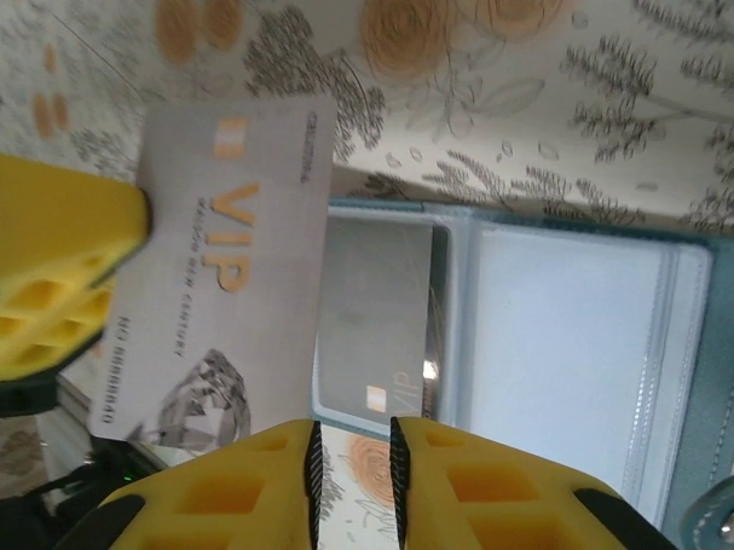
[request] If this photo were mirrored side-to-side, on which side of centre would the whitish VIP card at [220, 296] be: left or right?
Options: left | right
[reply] right
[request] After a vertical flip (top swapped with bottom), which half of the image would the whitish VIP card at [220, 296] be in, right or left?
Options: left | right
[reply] left
